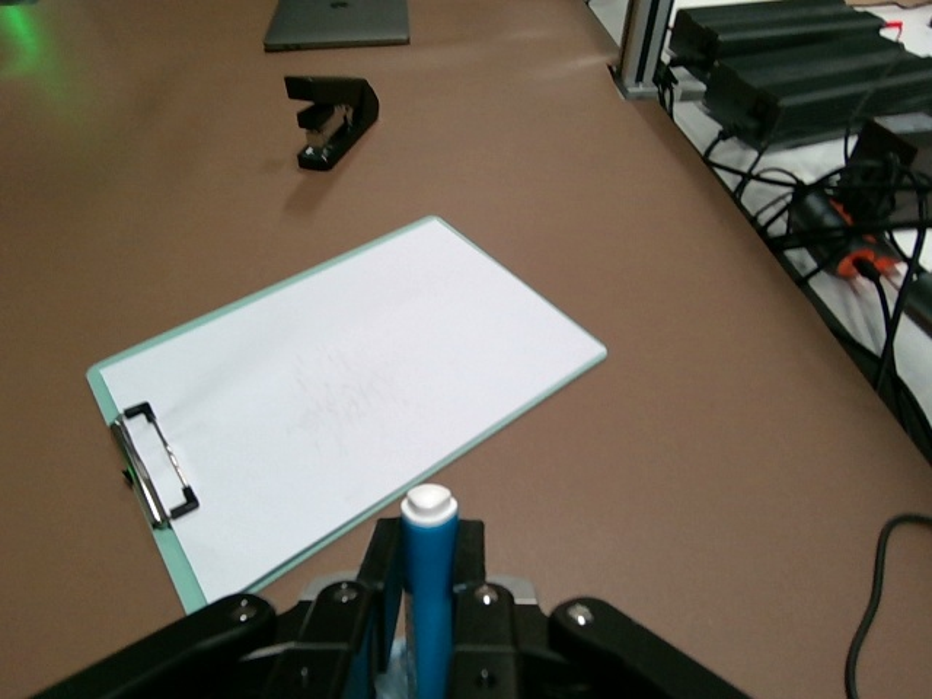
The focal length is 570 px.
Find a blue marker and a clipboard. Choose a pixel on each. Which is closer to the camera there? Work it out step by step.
Blue marker: at (428, 508), depth: about 15.0 cm
Clipboard: at (296, 407), depth: about 37.7 cm
Depths: 15.0 < 37.7
Closer: blue marker
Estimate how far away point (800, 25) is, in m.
0.737
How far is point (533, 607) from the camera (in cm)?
12.3
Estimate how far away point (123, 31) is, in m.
0.866
